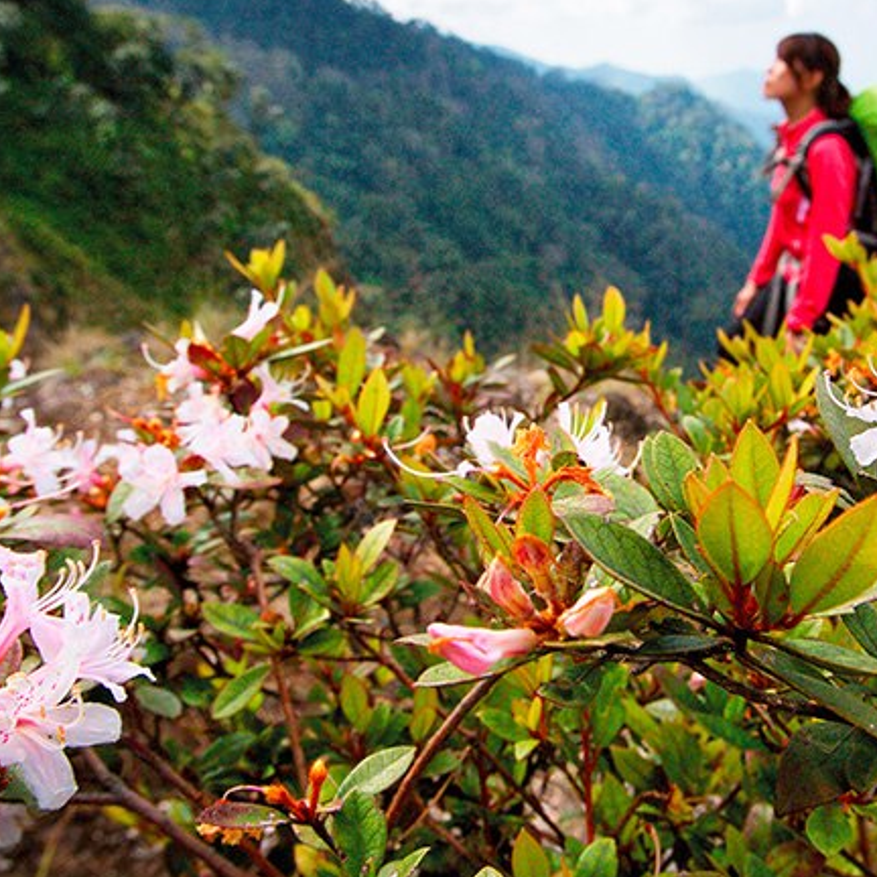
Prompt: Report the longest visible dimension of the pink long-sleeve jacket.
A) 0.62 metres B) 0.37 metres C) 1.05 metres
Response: A

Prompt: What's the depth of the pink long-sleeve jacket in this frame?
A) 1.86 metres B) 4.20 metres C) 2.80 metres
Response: C

